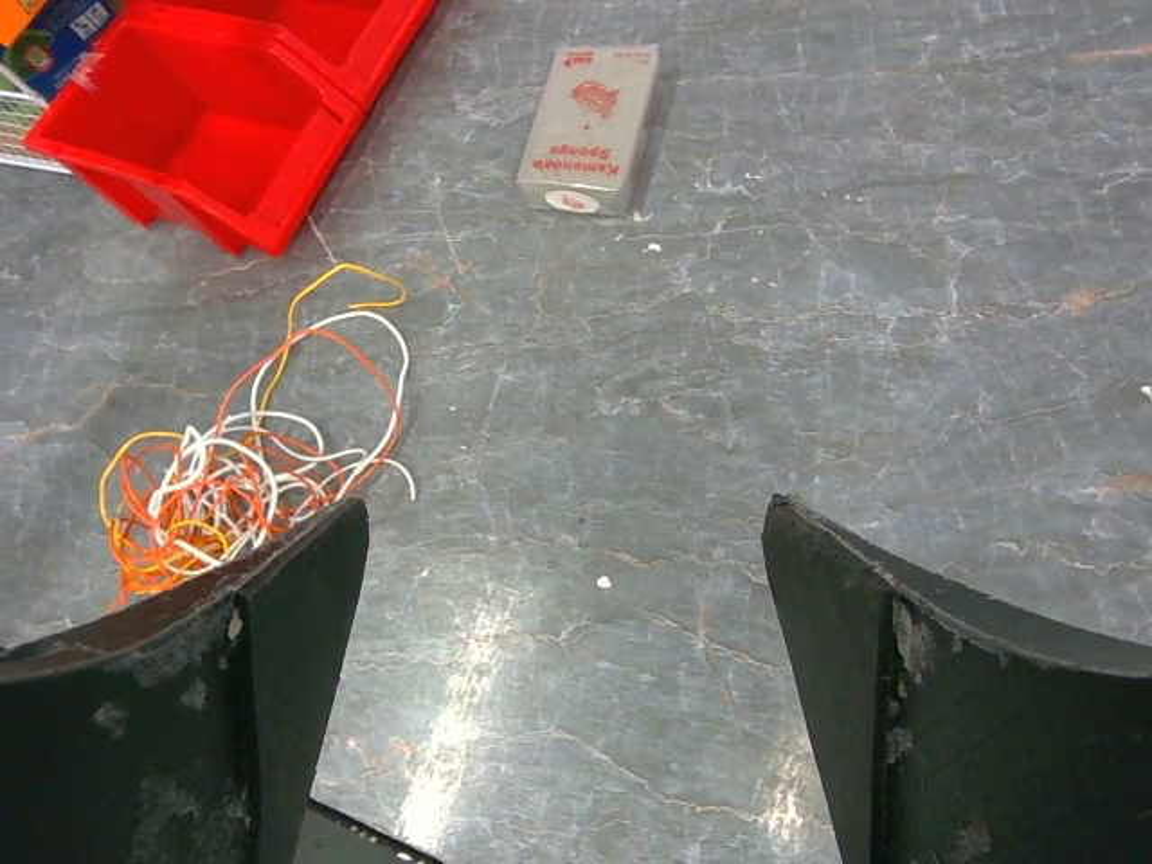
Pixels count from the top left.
The sponge box is approximately 7.2cm in width.
From the viewpoint of this photo, the red bins is 53.1cm away.
